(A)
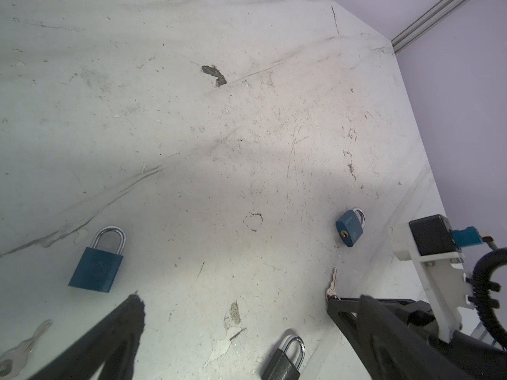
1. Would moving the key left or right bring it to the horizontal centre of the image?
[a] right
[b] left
a
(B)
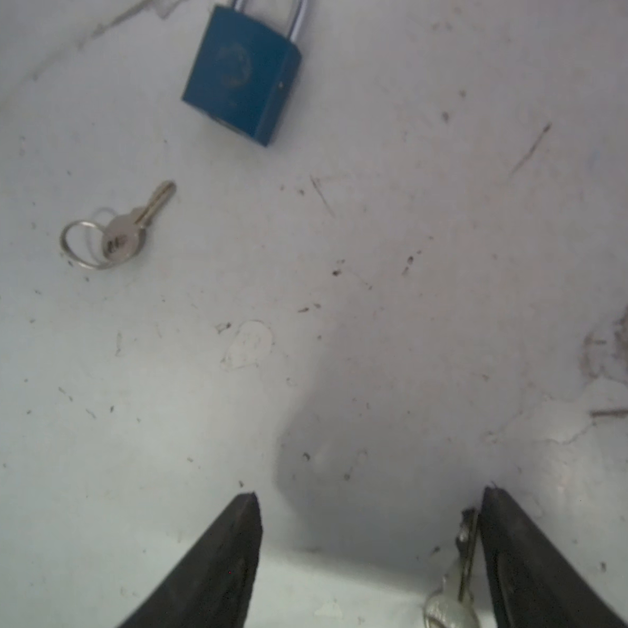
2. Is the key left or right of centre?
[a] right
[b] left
a
